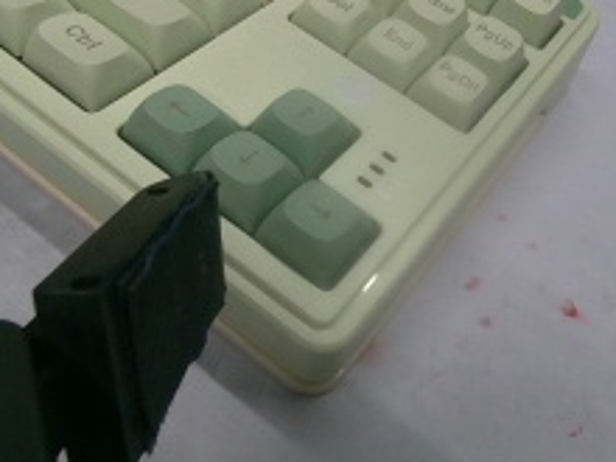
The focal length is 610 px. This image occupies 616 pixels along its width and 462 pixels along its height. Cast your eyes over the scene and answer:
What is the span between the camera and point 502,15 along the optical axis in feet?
0.561

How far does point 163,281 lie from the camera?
7.9 centimetres

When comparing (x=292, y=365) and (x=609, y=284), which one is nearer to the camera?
(x=292, y=365)

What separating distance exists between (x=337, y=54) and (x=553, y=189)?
0.079 m

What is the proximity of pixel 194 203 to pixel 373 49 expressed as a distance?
84 mm

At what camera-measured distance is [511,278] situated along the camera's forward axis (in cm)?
15.8

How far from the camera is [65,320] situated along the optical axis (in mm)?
69

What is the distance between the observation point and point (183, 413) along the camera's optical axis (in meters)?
0.127

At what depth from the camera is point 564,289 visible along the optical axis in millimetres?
159

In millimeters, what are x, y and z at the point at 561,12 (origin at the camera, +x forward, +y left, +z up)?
(172, -76, 66)

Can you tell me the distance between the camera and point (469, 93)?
14.7 cm

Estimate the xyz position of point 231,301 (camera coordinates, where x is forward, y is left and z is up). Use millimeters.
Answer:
(123, 14, -13)

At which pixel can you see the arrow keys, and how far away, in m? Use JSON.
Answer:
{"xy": [253, 175], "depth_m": 0.124}

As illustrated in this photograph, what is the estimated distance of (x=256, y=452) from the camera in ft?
0.409

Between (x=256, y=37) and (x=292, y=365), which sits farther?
(x=256, y=37)

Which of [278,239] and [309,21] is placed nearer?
[278,239]

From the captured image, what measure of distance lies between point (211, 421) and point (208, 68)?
0.080 meters
